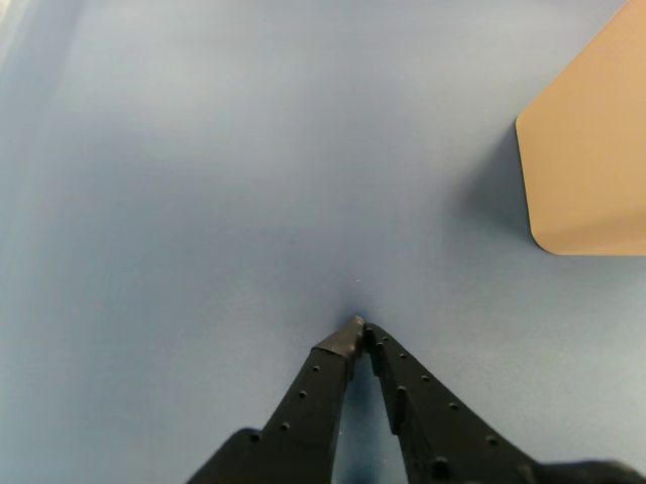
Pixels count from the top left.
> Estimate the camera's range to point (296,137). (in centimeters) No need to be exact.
15
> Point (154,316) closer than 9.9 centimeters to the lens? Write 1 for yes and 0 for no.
0
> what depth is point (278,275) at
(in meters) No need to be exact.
0.13
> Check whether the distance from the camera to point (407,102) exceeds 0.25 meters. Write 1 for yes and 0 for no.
0
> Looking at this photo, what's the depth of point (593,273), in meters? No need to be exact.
0.12
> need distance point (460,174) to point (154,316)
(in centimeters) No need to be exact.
18
